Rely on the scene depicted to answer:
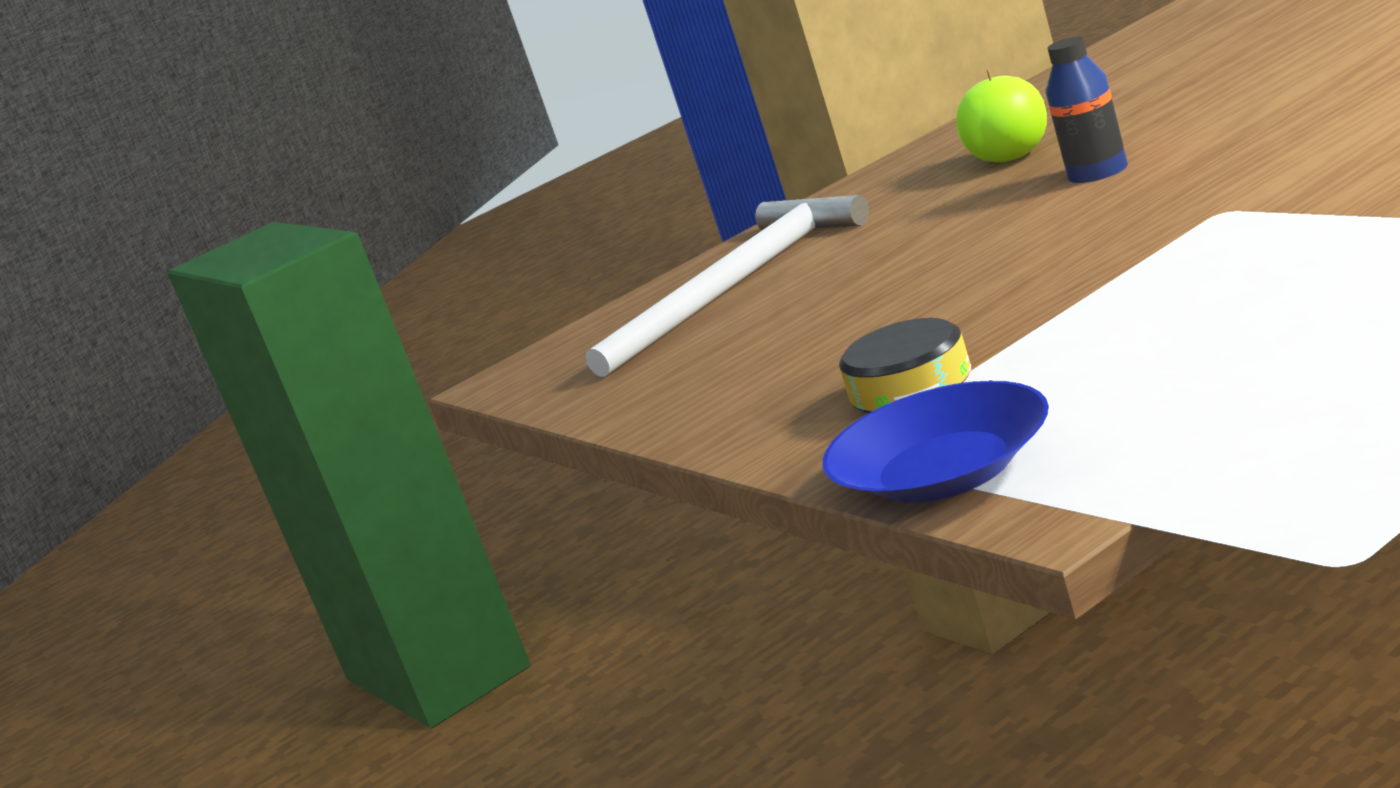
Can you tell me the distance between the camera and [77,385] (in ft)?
14.64

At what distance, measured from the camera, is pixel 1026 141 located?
5.534ft

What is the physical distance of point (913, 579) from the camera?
270.9 cm

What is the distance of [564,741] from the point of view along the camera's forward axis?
2797 millimetres

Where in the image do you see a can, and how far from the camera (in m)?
[903, 361], 1.258 m

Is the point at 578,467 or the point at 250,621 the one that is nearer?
the point at 578,467

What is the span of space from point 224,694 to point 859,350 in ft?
7.52

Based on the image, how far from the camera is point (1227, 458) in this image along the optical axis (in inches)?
42.05

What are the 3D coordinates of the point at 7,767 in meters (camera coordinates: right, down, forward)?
(-1.204, 0.649, 3.331)

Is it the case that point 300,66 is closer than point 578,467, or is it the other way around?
point 578,467

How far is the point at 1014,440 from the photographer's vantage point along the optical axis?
1.16 meters

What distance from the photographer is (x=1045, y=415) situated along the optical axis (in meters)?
1.14

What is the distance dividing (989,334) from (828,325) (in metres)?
0.16

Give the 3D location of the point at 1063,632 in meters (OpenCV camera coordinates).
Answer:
(0.500, 0.328, 2.635)

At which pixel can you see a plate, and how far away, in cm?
(937,440), 120.4 cm

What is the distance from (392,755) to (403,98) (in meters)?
3.24

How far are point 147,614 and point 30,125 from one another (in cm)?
132.7

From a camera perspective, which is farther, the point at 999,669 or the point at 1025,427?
the point at 999,669

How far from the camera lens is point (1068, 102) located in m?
1.57
